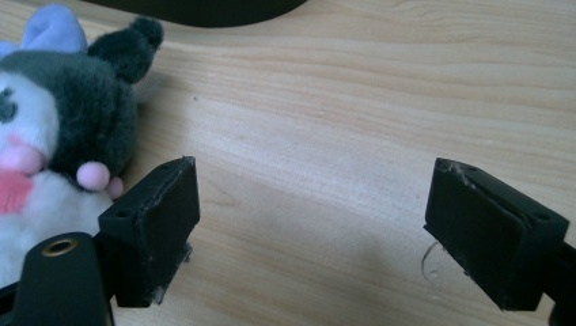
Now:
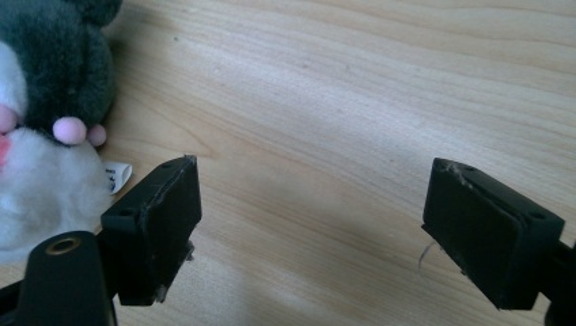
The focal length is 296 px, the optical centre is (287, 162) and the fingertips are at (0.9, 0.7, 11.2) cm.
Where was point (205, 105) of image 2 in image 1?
[224, 155]
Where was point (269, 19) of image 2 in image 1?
[281, 79]
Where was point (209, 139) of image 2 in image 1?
[229, 187]
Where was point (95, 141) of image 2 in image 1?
[113, 194]
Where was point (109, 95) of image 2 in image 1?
[132, 146]
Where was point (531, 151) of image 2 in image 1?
[549, 179]
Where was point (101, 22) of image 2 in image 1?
[132, 79]
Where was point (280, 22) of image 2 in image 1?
[292, 81]
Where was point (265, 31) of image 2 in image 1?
[278, 89]
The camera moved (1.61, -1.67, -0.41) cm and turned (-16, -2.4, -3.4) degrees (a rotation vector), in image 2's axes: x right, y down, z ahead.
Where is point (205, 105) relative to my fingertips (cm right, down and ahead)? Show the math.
In image 1: (224, 155)
Lens distortion: small
Corrected for the turn = (224, 155) rotated by (16, 2.4, 3.4) degrees = (237, 66)
Disparity in y = 66 − 105 = -39 px
Pixels from centre = 66 − 162 = -96 px
Depth = (focal length × move down − pixels from centre × move ahead) ÷ disparity = (296 × (-1.67) − (-96) × (-0.41)) ÷ (-39) = (-494.32 − 39.36) ÷ (-39) = -533.68 ÷ (-39) = 13.7 cm
Right of the camera = (x − centre x) × depth ÷ focal length = (205 − 287) × 13.7 ÷ 296 = -3.8 cm
Down from the camera = (y − centre y) × depth ÷ focal length = (105 − 162) × 13.7 ÷ 296 = -2.6 cm
Offset = (right, down, depth) − fingertips = (-3.8, -2.6, 13.7) − (0.9, 0.7, 11.2) = (-4.7, -3.3, 2.5) cm
Between the fingers? no
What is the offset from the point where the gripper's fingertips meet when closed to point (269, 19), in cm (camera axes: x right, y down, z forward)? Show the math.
In image 1: (281, 79)
Lens distortion: small
Corrected for the turn = (281, 79) rotated by (16, 2.4, 3.4) degrees = (302, -20)
Disparity in y = -20 − 19 = -39 px
Pixels from centre = -20 − 162 = -182 px
Depth = (focal length × move down − pixels from centre × move ahead) ÷ disparity = (296 × (-1.67) − (-182) × (-0.41)) ÷ (-39) = (-494.32 − 74.62) ÷ (-39) = -568.94 ÷ (-39) = 14.6 cm
Right of the camera = (x − centre x) × depth ÷ focal length = (269 − 287) × 14.6 ÷ 296 = -0.9 cm
Down from the camera = (y − centre y) × depth ÷ focal length = (19 − 162) × 14.6 ÷ 296 = -7.1 cm
Offset = (right, down, depth) − fingertips = (-0.9, -7.1, 14.6) − (0.9, 0.7, 11.2) = (-1.8, -7.8, 3.4) cm
Between the fingers? no
